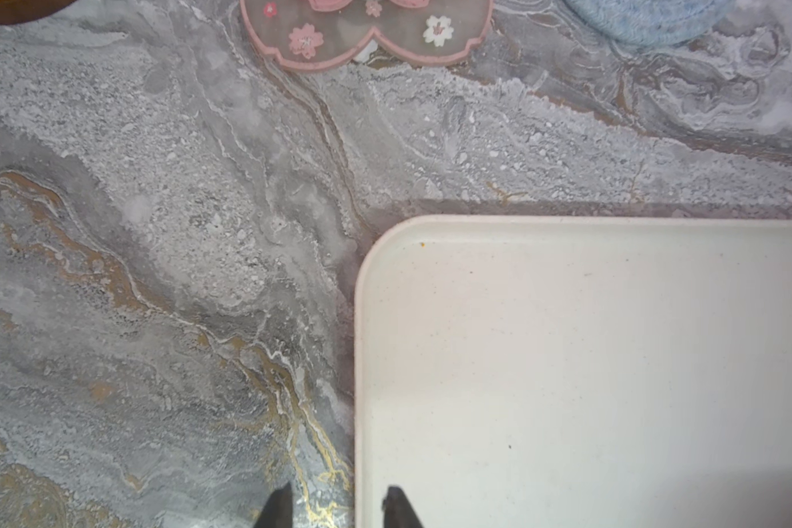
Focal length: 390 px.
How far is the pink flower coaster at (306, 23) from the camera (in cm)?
18.7
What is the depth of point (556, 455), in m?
0.177
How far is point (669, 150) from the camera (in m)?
0.191
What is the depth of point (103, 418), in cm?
16.6
